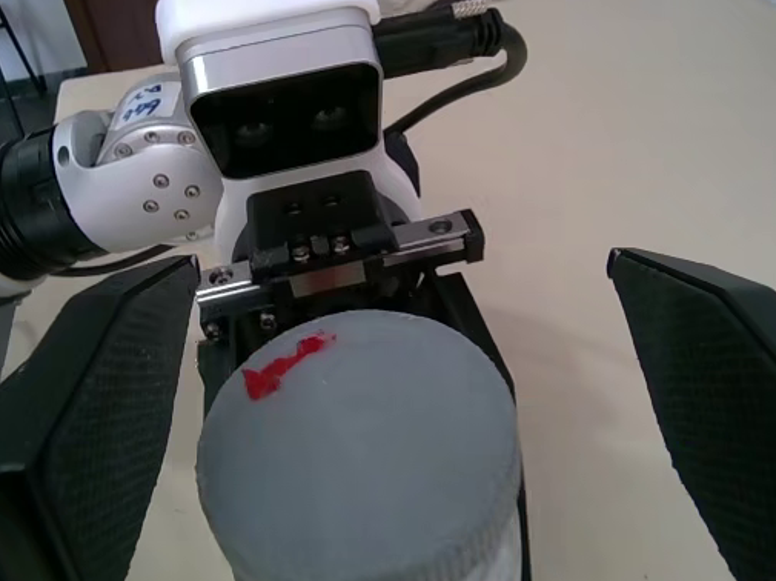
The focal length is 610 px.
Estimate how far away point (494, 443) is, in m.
0.080
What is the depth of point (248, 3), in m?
0.122
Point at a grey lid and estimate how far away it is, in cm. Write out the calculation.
Position in the image: (371, 472)
Opposite edges: (198, 449), (518, 449)
Apparent size = 518 - 198 = 320 px
Physical size ≈ 4.4 cm
Depth = focal length · physical size / apparent size = 610 · 4.4 / 320 = 8.4 cm
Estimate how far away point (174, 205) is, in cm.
22.2
